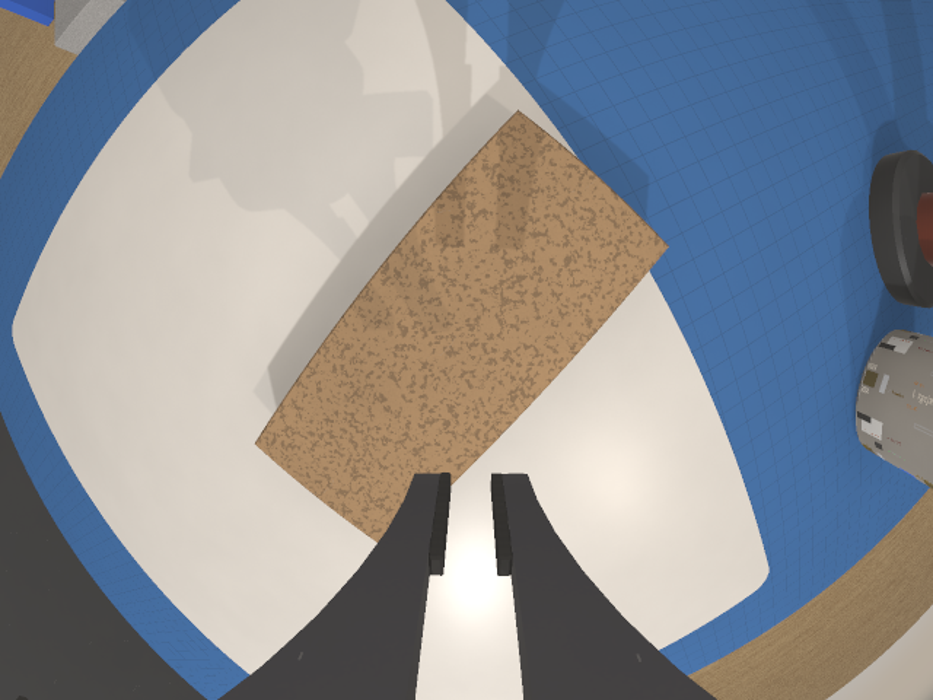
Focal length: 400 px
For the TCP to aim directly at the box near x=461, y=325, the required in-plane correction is 0.3 centimeters to the left and 2.8 centimeters up.
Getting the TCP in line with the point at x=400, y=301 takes 2.3 centimeters to the left and 3.6 centimeters up.
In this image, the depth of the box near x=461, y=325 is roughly 12.7 centimeters.
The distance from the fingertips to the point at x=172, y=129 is 20.4 centimeters.
